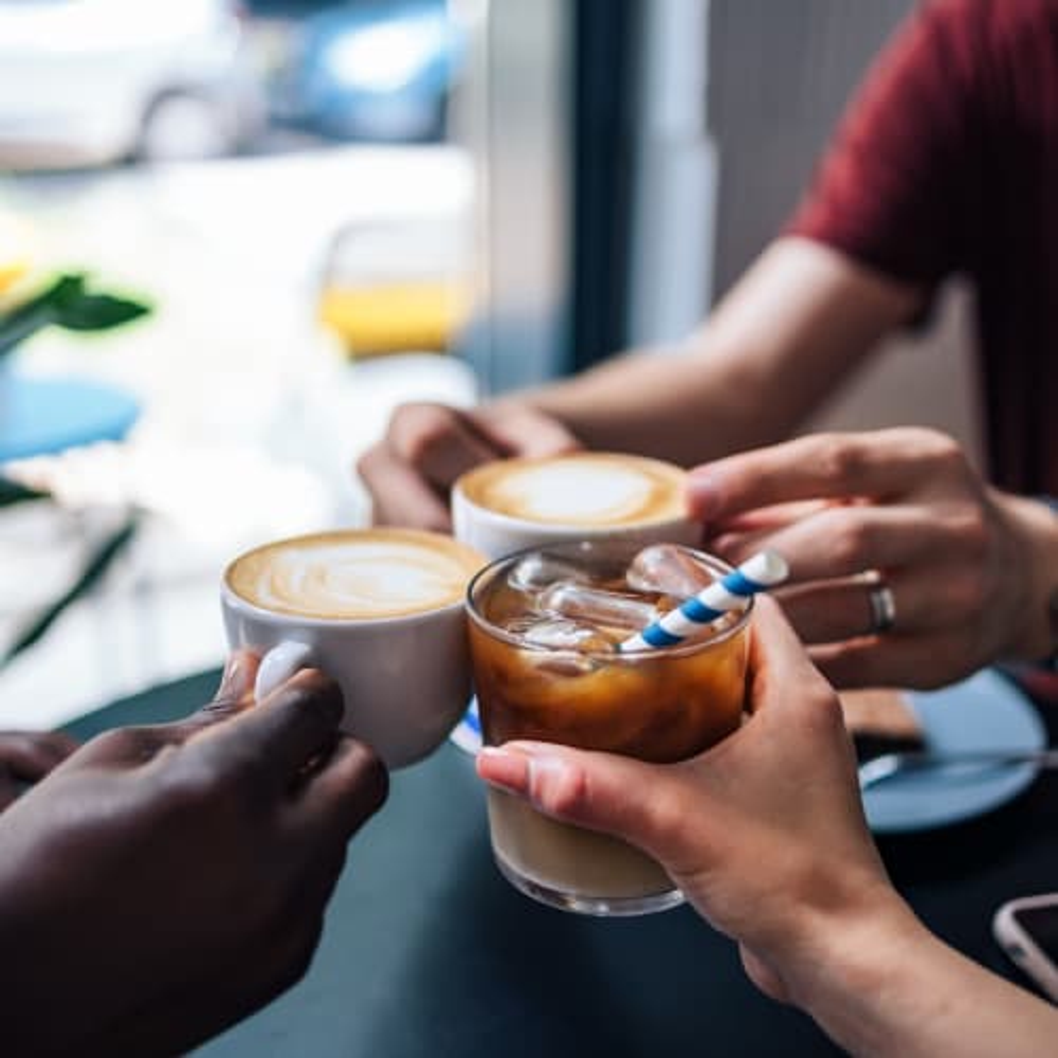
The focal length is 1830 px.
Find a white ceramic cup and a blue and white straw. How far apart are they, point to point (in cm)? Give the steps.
White ceramic cup: pixel (367, 665), depth ≈ 57.5 cm
Blue and white straw: pixel (712, 604), depth ≈ 52.8 cm
Difference in the image plane ≈ 10.6 cm
Depth difference = 57.5 − 52.8 = 4.7 cm
Straight-line distance = √(difference in the image plane² + depth difference²) = √(10.6² + 4.7²) = 11.6 cm
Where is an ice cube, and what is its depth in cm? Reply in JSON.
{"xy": [597, 606], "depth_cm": 59.1}
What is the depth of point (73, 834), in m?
0.47
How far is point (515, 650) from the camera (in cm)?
56.0
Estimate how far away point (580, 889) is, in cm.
59.0
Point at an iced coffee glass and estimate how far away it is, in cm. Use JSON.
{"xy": [595, 705], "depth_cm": 54.9}
